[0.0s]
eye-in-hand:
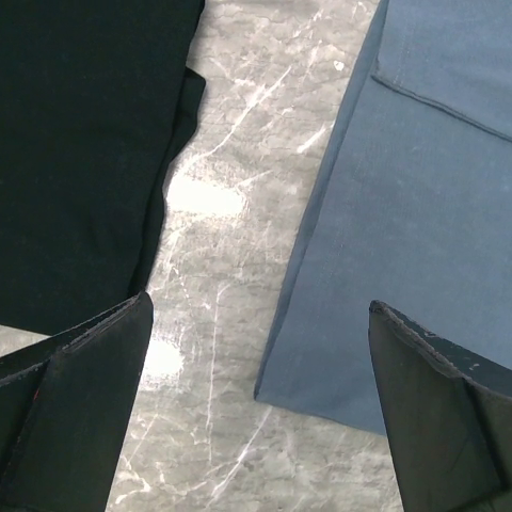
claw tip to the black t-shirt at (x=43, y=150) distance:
0.180 m
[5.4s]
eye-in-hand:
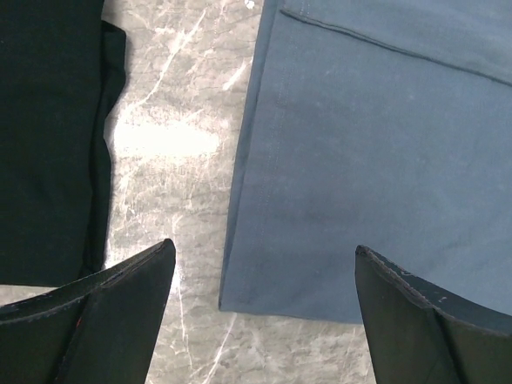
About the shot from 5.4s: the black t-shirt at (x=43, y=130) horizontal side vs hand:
left
